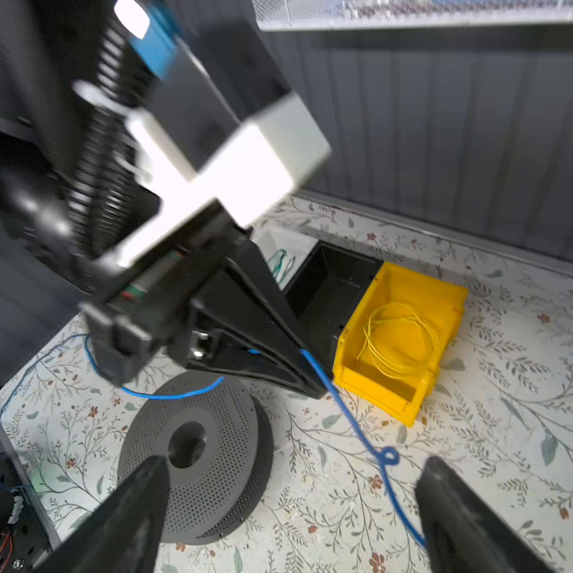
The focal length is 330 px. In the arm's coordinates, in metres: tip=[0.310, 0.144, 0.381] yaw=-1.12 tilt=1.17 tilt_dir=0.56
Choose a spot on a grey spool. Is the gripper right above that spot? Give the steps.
Grey spool: at (210, 430)
Where the gripper would land: (370, 549)
Error right in the picture ≈ -0.188 m
Error up in the picture ≈ 0.120 m
Picture right, in the arm's axes = (cos(yaw), sin(yaw)) = (cos(-1.12), sin(-1.12)) = (0.436, -0.900)
Picture up, in the arm's axes = (-sin(yaw), cos(yaw)) = (0.900, 0.436)
Move = error right × picture right + error up × picture up = -0.188 × (0.436, -0.900) + 0.120 × (0.900, 0.436) = (0.026, 0.222) m
Target = tip + move = (0.310, 0.144) + (0.026, 0.222) = (0.336, 0.366) m
Distance to move = √(0.026² + 0.222²) = 0.224 m
Lined up (within 0.02 m)? 0.224 ≥ 0.02, so no
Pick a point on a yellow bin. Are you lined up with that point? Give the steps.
Yellow bin: at (433, 297)
Where the gripper would land: (370, 549)
Error right in the picture ≈ 0.133 m
Error up in the picture ≈ 0.269 m
Picture right, in the arm's axes = (cos(yaw), sin(yaw)) = (cos(-1.12), sin(-1.12)) = (0.436, -0.900)
Picture up, in the arm's axes = (-sin(yaw), cos(yaw)) = (0.900, 0.436)
Move = error right × picture right + error up × picture up = 0.133 × (0.436, -0.900) + 0.269 × (0.900, 0.436) = (0.300, -0.002) m
Target = tip + move = (0.310, 0.144) + (0.300, -0.002) = (0.610, 0.142) m
Distance to move = √(0.300² + (-0.002)²) = 0.300 m
Lined up (within 0.02 m)? 0.300 ≥ 0.02, so no
